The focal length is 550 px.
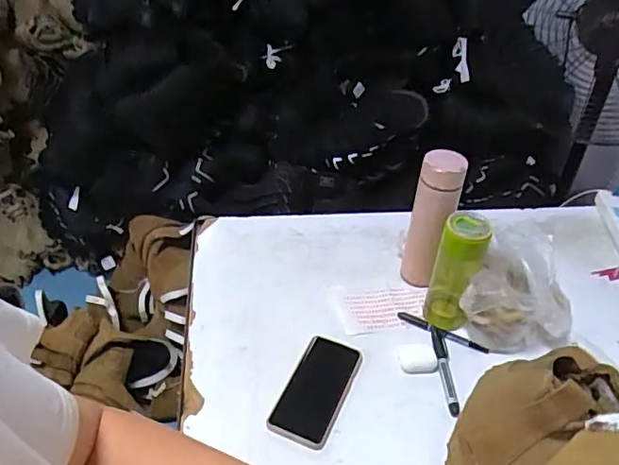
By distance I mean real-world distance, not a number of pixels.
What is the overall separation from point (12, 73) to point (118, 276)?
89.3 cm

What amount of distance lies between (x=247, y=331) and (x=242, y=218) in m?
0.288

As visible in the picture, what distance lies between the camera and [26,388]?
0.300 m

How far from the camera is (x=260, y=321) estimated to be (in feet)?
2.872

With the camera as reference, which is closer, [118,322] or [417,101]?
[118,322]

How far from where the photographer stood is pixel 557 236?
113.1cm

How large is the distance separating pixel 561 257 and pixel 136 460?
36.79 inches

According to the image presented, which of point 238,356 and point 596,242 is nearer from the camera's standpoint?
point 238,356

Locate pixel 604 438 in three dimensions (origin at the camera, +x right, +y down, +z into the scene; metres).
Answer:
(0.128, 0.089, 0.240)

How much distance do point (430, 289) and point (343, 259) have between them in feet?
0.559

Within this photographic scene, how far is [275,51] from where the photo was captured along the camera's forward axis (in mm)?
1888

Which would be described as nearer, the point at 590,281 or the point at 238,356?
the point at 238,356

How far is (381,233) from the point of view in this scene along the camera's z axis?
104.1cm

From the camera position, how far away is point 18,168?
2.140 m

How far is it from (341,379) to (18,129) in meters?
1.838

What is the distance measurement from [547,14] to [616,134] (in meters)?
0.385

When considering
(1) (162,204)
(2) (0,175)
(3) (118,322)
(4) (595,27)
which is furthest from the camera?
(2) (0,175)

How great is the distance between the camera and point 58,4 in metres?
1.958

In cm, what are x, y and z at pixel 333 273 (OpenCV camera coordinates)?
(4.2, 7.2, 97.6)

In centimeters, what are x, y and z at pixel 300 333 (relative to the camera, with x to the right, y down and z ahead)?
(-1.4, 15.4, 85.0)

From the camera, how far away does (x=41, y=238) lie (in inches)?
81.05

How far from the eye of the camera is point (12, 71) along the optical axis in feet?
6.859

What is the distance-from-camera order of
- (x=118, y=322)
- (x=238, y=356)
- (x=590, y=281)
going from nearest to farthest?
(x=238, y=356) → (x=590, y=281) → (x=118, y=322)
